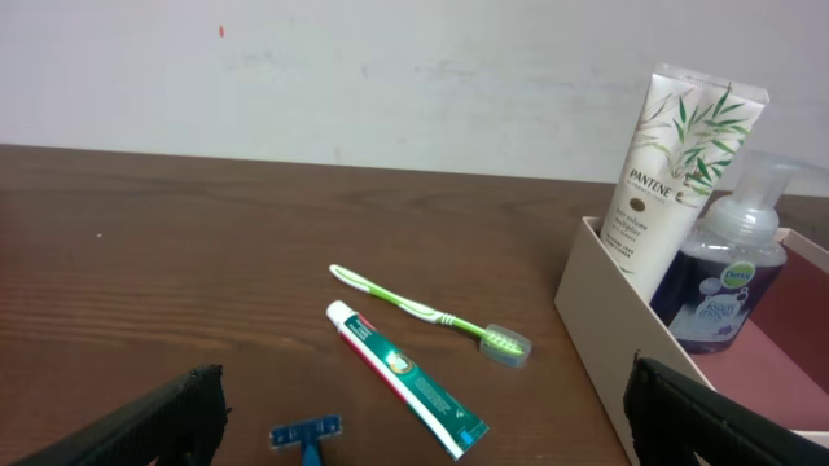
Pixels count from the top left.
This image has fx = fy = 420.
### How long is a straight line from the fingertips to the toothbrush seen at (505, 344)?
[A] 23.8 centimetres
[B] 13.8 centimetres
A

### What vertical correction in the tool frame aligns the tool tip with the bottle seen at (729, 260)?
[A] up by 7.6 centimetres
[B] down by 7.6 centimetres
B

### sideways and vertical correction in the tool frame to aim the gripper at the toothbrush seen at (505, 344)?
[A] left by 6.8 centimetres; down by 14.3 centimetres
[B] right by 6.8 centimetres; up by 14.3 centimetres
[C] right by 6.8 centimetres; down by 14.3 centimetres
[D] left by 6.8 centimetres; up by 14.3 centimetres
C

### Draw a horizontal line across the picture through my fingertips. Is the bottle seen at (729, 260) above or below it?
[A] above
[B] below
A

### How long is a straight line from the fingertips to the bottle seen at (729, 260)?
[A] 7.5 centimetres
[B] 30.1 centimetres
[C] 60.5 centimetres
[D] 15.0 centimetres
B

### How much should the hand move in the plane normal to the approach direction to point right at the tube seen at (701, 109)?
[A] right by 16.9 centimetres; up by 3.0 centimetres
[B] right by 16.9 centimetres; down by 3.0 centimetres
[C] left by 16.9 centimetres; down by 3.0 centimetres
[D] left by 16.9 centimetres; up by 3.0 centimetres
A

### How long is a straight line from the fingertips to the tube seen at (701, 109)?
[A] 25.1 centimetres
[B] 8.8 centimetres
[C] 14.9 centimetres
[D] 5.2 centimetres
A

